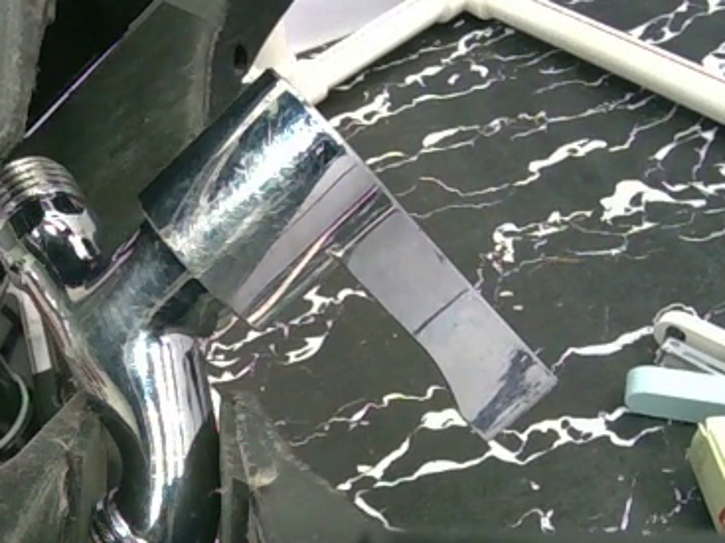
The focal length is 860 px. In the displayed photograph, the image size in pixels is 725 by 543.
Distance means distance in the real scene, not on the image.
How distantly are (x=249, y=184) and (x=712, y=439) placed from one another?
1.089ft

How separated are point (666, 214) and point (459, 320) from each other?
44.1 centimetres

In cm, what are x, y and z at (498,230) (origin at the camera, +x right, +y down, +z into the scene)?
(8.0, -2.5, 54.7)

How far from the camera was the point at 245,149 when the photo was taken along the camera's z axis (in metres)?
0.121

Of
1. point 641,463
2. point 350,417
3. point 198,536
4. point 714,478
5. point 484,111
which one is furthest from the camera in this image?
point 484,111

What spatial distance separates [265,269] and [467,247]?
0.426 metres

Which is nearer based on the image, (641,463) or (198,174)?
(198,174)

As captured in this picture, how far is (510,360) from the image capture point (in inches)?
5.40

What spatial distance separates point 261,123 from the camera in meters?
0.122

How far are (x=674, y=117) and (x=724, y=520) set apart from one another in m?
0.298

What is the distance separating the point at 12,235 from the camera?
0.443 feet

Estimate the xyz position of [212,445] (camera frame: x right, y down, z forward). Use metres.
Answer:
(-0.022, 0.025, 0.123)

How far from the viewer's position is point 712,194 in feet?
1.812

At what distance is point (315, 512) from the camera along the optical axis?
0.090 metres

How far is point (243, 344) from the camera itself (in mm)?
504

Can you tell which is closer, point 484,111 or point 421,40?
point 484,111

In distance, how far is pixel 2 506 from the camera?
8.5cm

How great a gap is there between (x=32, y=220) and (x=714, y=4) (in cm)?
64.7

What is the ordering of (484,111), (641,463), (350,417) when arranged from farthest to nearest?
1. (484,111)
2. (350,417)
3. (641,463)

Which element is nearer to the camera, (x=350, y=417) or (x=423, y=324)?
(x=423, y=324)

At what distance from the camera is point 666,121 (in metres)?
0.598

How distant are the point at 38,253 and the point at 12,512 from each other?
0.058 metres

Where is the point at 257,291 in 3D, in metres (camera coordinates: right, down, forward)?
(-0.015, 0.003, 0.121)
